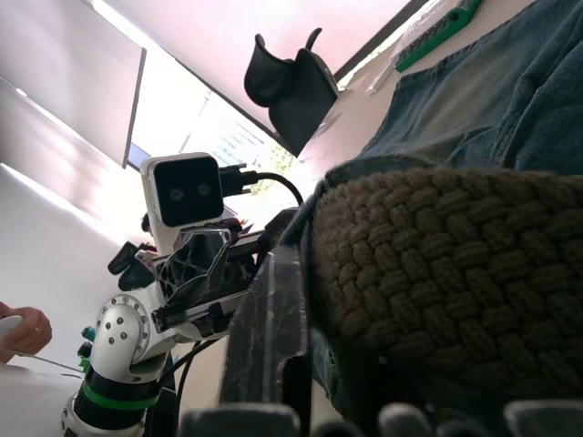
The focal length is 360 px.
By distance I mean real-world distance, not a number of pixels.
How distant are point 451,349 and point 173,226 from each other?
7.11 inches

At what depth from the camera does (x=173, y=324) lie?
184 mm

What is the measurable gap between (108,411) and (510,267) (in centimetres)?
31.0

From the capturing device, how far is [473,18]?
462mm

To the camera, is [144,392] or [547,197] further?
[144,392]

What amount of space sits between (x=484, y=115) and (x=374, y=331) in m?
0.285

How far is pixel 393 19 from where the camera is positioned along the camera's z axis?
33.65 inches

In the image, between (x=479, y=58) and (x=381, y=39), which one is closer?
(x=479, y=58)

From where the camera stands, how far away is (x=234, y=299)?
177mm

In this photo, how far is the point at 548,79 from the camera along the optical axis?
0.696 ft

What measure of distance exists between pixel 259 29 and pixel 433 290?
128.5 cm

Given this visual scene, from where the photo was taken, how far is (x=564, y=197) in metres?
0.061

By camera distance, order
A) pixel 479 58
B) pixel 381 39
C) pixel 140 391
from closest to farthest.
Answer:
pixel 140 391
pixel 479 58
pixel 381 39

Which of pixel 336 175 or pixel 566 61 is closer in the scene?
pixel 336 175

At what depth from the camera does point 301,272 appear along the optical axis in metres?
0.075

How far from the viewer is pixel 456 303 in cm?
6.3

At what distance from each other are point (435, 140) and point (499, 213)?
29.8cm

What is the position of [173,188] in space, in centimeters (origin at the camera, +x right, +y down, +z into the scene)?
(-7.2, -1.7, 21.1)

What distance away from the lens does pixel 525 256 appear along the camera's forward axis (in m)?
0.061

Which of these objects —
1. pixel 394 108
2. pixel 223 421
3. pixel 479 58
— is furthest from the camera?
pixel 394 108

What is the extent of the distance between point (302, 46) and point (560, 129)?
1.052 metres

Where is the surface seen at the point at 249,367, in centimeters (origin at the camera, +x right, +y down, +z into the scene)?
(-0.8, 2.6, 6.1)

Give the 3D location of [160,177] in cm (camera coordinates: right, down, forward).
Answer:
(-7.9, -2.3, 20.9)
